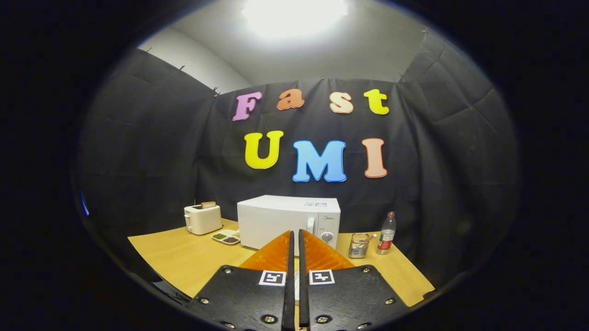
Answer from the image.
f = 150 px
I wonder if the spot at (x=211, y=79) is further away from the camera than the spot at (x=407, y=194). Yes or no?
Yes
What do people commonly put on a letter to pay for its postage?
A stamp
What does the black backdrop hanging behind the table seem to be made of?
The black backdrop seems to be made of fabric.
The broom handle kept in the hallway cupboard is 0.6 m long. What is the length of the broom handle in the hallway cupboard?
The broom handle is 0.6 m long.
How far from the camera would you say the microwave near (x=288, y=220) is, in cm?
48.6 centimeters
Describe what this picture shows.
A gripper with orange fingers points toward a table holding a white microwave, a toaster and a bottle, with colourful letters spelling "Fast UMI" on a black backdrop behind.
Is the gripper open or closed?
Closed, or very nearly so
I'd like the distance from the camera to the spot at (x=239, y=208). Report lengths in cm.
52.9 centimeters
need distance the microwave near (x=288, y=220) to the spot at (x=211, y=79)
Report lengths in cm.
230.2 centimeters
